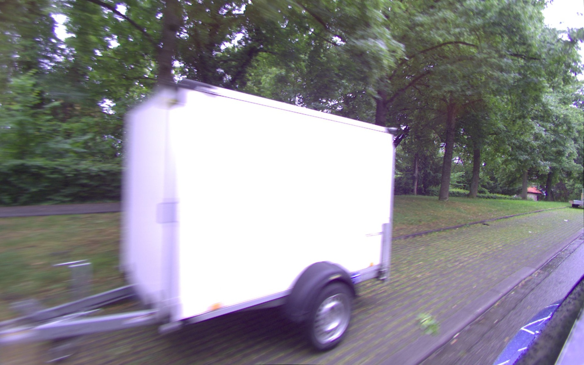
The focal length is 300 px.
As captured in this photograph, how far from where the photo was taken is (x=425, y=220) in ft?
31.3

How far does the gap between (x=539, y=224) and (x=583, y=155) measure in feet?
108

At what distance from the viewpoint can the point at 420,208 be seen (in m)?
11.4

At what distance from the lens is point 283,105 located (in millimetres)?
2501

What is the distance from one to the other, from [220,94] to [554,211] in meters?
21.2

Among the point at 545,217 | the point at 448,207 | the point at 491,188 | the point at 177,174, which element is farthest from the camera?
the point at 491,188

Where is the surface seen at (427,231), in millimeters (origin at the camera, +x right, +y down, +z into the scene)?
(3741, 1368, 8123)

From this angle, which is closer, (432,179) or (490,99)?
(490,99)

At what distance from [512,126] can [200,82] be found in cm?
1034

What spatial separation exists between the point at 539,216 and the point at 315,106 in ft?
52.2

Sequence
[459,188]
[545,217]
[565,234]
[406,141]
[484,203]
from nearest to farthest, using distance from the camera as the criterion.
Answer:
[565,234] < [545,217] < [484,203] < [406,141] < [459,188]

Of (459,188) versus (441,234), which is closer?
(441,234)

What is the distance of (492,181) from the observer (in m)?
43.7

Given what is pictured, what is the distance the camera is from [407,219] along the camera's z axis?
9.08 m

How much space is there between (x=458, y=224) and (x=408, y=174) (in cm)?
2642

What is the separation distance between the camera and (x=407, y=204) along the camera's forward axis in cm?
1210

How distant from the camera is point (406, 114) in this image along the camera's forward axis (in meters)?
15.6

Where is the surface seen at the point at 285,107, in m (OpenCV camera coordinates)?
(-0.02, -0.58, 2.51)

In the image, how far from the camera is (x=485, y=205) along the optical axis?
15.2m

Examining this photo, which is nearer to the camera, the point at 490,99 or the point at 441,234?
the point at 441,234

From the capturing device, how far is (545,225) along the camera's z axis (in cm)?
1070

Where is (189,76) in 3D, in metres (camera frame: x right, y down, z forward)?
(-0.62, -0.62, 1.90)

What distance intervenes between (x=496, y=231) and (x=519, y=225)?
90.6 inches
